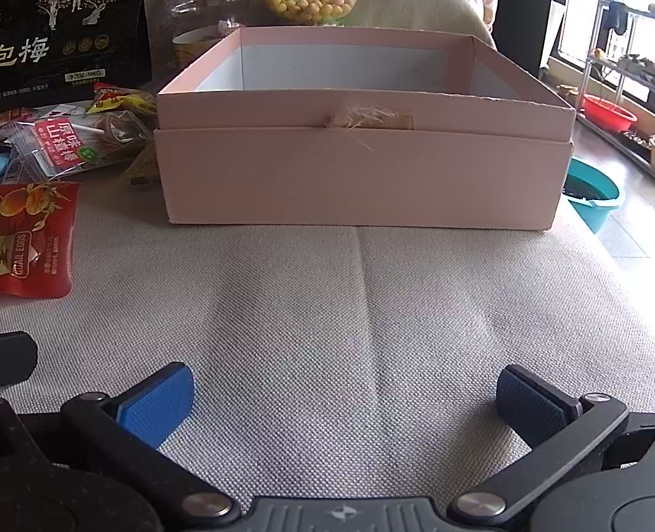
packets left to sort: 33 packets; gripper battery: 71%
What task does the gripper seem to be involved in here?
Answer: It may be about to handle the pink box or put snack packets into it.
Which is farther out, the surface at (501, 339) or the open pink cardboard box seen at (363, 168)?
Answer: the open pink cardboard box seen at (363, 168)
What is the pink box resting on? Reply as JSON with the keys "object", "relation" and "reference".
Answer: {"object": "pink box", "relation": "on", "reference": "grey woven cloth"}
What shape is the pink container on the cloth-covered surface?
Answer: It is a rectangular box with straight sides.
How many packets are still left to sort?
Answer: 33 packets
